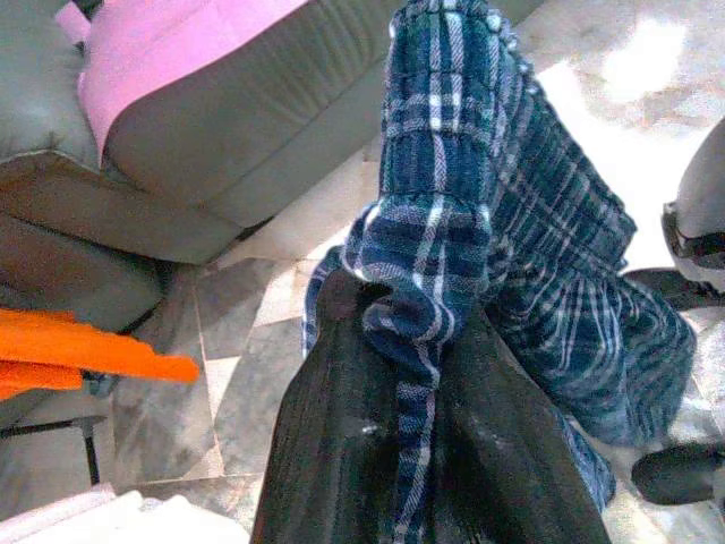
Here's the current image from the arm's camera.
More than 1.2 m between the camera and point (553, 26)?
nope
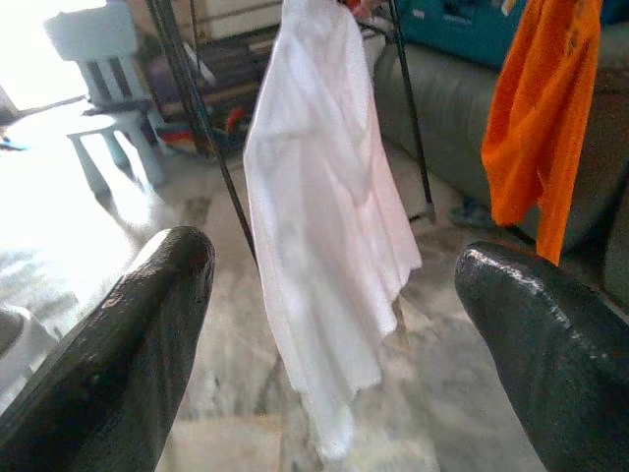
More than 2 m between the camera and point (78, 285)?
nope
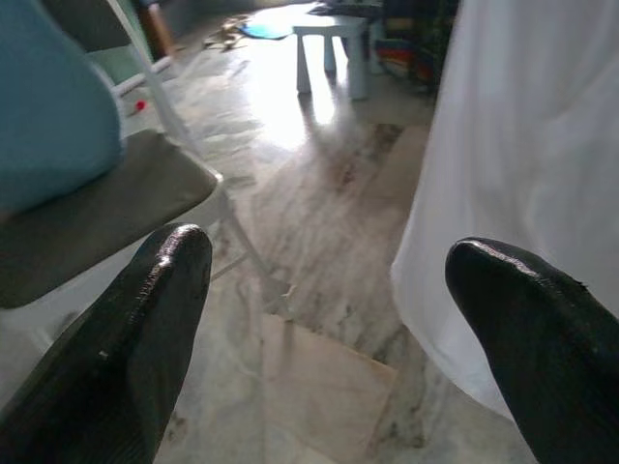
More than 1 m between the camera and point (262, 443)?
nope
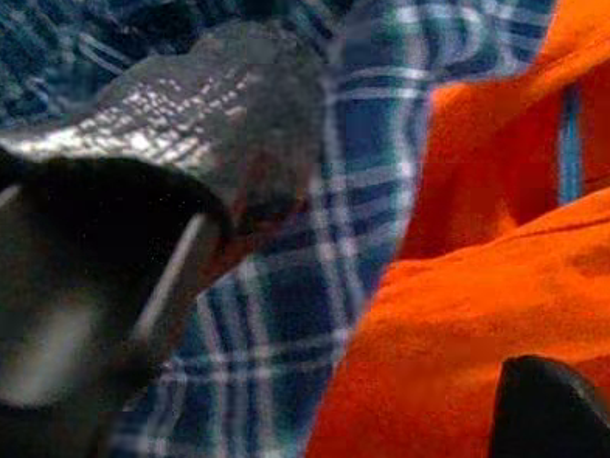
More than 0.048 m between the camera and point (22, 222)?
yep
